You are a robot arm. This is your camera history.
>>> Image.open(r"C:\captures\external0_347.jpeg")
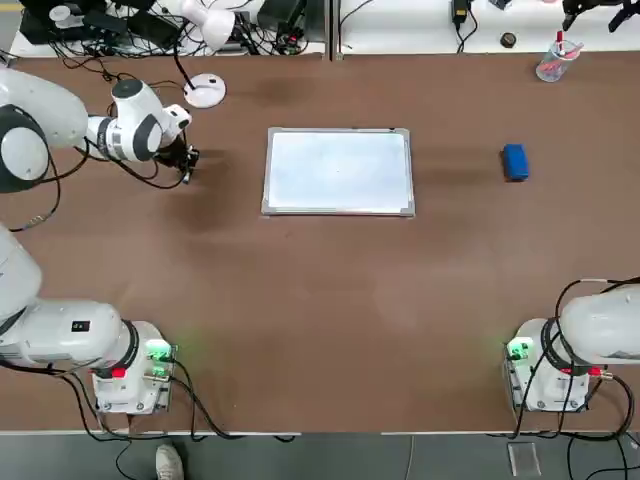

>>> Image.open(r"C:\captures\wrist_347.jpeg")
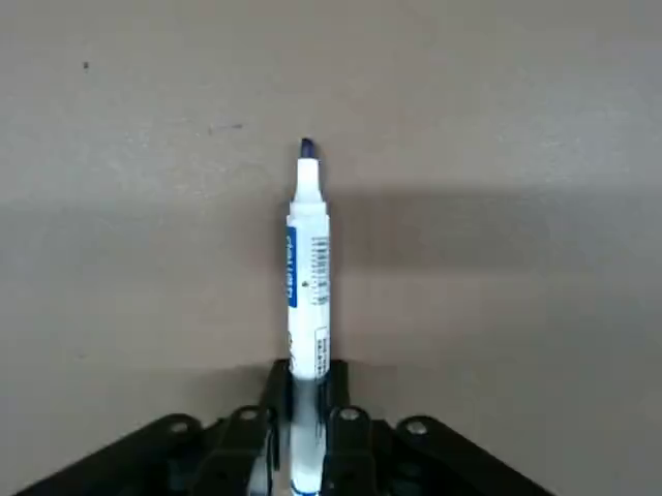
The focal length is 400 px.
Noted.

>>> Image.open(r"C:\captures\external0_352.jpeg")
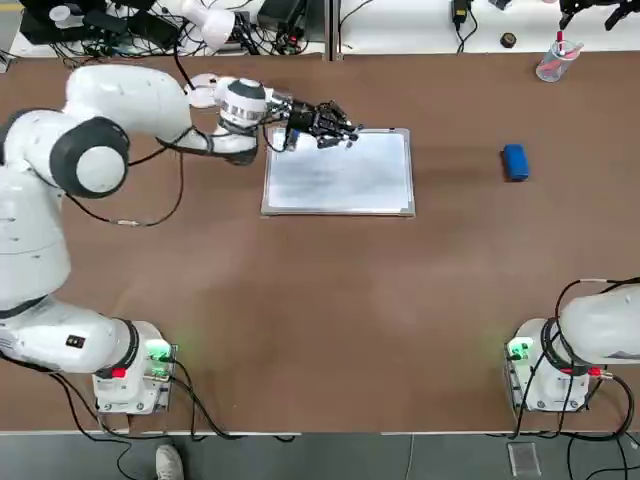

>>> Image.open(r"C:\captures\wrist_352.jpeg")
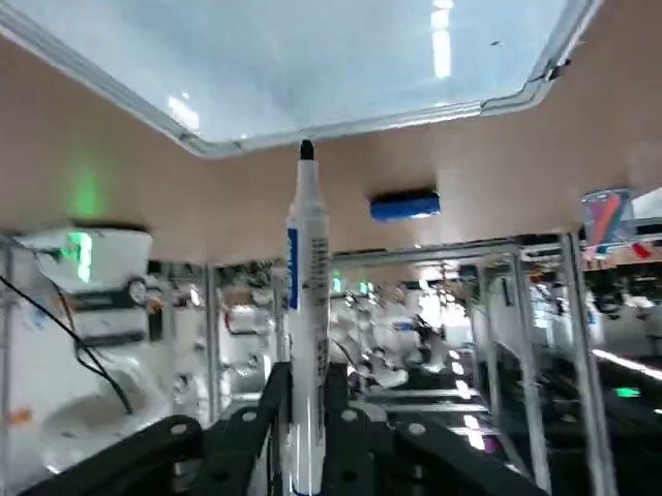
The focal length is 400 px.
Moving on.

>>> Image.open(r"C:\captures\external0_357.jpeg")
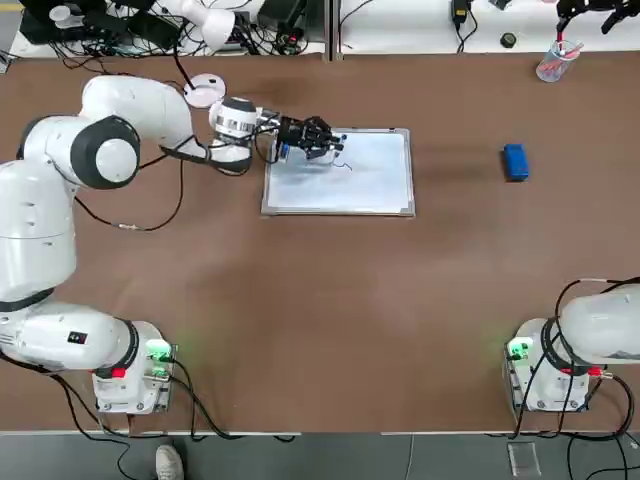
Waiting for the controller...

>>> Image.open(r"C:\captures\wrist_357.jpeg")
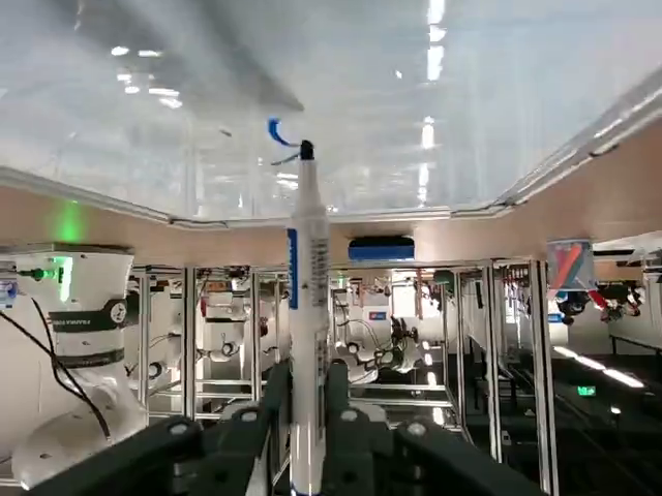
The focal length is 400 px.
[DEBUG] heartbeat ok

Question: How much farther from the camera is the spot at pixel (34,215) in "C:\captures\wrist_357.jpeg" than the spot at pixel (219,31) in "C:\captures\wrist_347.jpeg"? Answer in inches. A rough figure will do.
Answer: 9in

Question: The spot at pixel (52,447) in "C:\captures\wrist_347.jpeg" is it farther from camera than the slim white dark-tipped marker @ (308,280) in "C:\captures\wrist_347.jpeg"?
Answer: yes

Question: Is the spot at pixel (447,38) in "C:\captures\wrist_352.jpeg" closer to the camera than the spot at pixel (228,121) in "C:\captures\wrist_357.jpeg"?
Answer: no

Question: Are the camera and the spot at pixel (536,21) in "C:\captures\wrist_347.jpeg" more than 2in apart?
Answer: yes

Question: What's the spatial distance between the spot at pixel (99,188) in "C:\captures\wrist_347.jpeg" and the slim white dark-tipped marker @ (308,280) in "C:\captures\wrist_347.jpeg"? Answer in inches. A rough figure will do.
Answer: 3in

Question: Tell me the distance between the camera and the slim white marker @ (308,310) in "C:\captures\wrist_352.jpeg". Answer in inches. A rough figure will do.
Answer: 5in

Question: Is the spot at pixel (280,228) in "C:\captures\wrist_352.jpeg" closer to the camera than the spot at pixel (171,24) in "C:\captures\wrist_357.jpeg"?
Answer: no

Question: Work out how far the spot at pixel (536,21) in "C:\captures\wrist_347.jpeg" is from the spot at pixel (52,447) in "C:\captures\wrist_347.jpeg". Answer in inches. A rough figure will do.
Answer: 10in

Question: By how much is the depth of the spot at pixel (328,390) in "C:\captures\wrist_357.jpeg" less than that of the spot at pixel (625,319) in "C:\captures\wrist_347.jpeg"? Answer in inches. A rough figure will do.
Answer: 1in

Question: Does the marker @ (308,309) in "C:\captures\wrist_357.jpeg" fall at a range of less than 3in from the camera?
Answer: no

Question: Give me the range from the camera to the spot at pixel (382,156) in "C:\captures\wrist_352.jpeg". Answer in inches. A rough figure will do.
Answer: 17in

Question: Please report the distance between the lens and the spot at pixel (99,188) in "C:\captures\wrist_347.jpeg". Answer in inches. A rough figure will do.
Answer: 6in

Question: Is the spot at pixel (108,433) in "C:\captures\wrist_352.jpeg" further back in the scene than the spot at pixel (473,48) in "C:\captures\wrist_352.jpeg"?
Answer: yes

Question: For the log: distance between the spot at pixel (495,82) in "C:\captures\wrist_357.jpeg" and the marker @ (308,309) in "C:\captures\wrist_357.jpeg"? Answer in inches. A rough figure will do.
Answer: 4in

